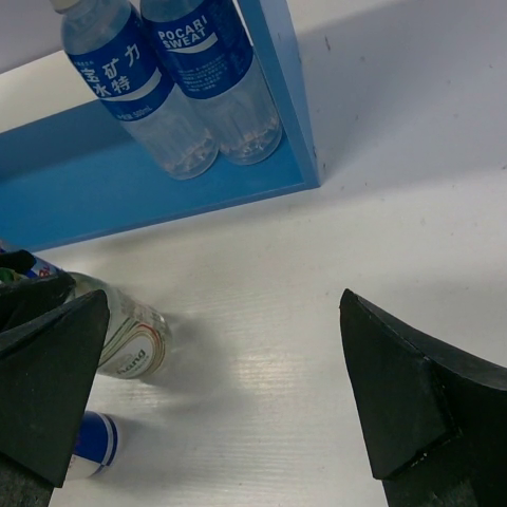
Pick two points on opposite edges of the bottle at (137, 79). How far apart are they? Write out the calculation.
True span ≈ 5.2 cm
Opposite edges: (103, 100), (160, 66)
Span in pixels = √((160 - 103)² + (100 - 66)²) = 66 px
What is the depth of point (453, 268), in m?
0.31
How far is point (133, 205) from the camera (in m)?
0.44
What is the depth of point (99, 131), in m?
0.51
